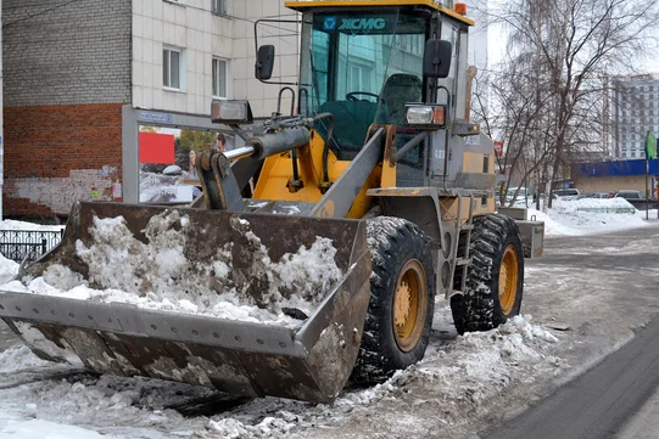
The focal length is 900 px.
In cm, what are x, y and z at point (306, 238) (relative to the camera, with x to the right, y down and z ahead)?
(-15, 13, 600)

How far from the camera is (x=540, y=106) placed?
107 feet

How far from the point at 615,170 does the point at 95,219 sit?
68.6 metres

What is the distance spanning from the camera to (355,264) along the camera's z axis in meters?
5.70

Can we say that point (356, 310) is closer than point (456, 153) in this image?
Yes

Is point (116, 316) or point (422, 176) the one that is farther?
point (422, 176)

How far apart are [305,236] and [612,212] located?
131ft

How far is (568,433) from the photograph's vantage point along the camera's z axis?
5.70 meters

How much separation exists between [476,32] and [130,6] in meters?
23.9

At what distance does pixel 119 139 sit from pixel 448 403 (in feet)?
61.7

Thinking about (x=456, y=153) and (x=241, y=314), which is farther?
(x=456, y=153)

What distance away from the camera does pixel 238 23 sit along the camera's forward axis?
1071 inches

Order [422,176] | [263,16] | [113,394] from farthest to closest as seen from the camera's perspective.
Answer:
1. [263,16]
2. [422,176]
3. [113,394]

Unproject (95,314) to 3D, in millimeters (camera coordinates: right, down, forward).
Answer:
(-1474, 599, 5674)

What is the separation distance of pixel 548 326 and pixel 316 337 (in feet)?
15.4

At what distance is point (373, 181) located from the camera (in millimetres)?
7516

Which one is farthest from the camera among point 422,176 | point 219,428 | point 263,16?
point 263,16

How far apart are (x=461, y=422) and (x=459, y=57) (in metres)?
4.20

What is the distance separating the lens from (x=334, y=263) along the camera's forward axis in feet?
19.4

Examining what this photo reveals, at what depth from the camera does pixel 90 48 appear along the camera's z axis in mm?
23467

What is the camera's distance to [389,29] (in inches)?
322

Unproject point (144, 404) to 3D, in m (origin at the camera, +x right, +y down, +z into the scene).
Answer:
(-1.24, 1.24, 6.04)

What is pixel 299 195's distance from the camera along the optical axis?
25.1 ft
